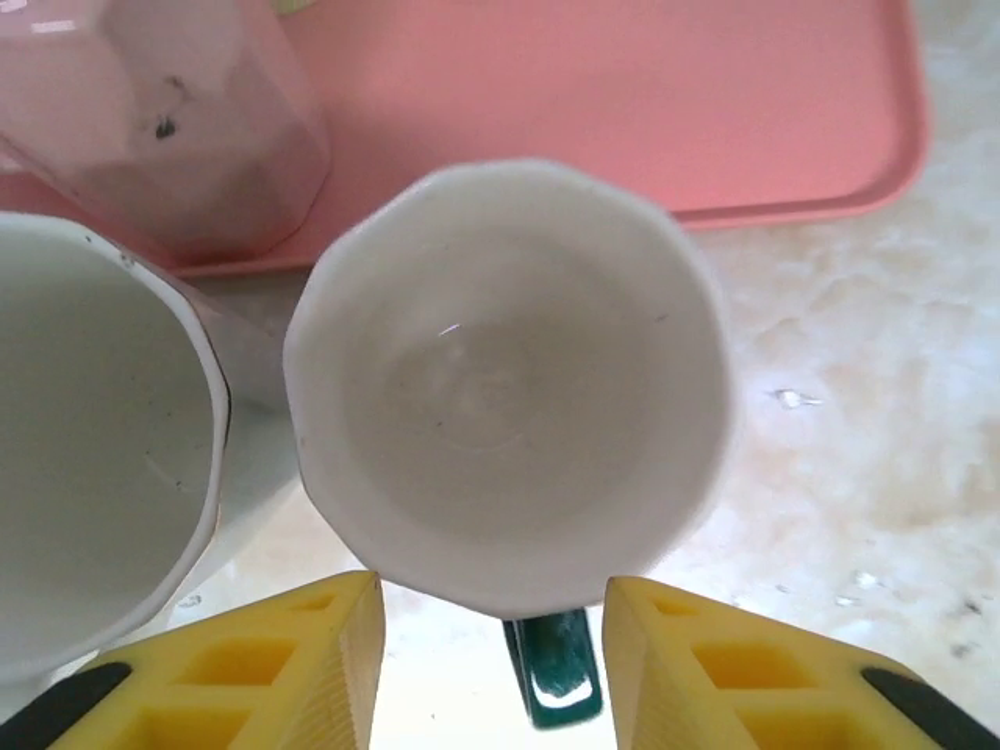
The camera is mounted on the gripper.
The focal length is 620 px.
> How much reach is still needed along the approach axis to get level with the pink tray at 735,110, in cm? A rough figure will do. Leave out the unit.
19
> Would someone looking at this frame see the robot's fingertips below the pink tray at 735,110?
Yes.
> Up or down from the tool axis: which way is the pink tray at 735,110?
up
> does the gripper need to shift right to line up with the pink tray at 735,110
Yes.
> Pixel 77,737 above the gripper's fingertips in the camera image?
No.
